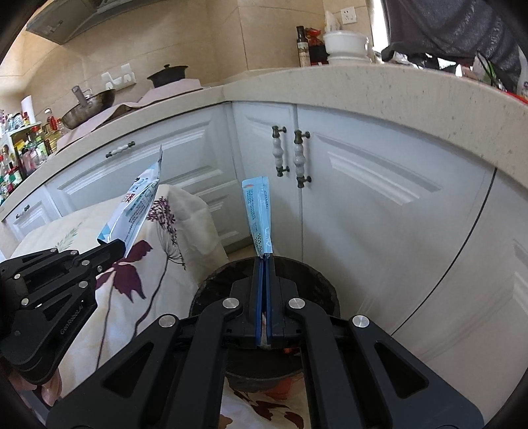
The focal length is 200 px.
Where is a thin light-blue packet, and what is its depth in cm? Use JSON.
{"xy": [255, 188], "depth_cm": 16.2}
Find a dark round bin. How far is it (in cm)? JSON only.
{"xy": [246, 364], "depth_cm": 32.9}
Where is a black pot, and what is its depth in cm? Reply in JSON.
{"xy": [175, 73], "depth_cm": 68.4}
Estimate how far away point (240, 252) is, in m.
1.00
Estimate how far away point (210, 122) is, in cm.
65.1
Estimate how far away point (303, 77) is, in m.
0.25
